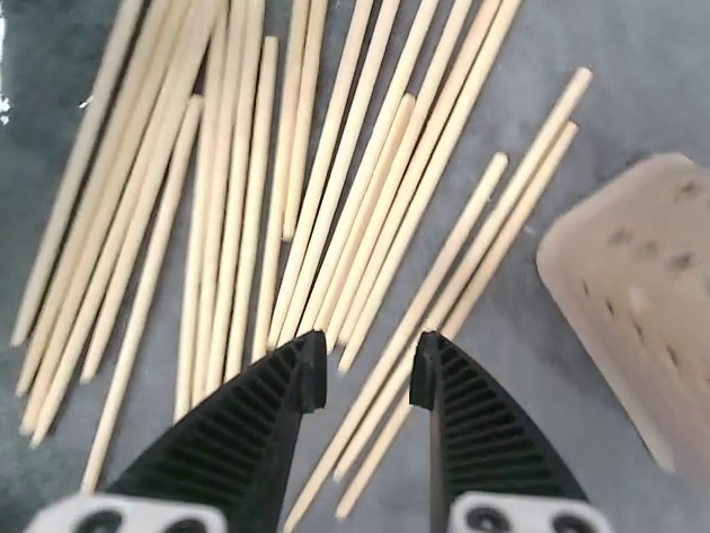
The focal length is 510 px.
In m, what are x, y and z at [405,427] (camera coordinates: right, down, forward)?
(0.023, 0.073, 0.229)

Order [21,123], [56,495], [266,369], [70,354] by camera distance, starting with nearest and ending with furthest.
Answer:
[266,369] → [21,123] → [70,354] → [56,495]

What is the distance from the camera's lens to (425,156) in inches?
7.62

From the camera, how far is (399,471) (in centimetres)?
23.6

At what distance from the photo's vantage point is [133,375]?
214mm

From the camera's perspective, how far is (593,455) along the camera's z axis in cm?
23.9

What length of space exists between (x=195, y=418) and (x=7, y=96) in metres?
0.153

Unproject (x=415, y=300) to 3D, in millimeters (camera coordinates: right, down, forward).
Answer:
(25, 14, 211)

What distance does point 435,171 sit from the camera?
0.195 m

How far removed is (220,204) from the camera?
19.4 centimetres

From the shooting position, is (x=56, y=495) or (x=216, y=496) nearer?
(x=216, y=496)

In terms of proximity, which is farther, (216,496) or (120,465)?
(120,465)

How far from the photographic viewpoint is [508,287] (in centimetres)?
21.4

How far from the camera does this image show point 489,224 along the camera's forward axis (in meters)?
0.204

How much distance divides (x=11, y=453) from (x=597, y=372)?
0.851 feet

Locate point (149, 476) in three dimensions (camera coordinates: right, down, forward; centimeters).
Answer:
(-3.3, 3.4, 8.3)

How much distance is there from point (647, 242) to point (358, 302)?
0.107 m

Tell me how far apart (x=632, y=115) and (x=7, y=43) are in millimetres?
230

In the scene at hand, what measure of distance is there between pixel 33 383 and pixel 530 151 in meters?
0.222

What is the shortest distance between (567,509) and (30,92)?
8.09 inches

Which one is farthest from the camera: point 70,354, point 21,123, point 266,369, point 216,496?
point 70,354

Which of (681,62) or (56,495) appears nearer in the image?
(681,62)

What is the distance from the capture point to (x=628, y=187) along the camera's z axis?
0.669 feet
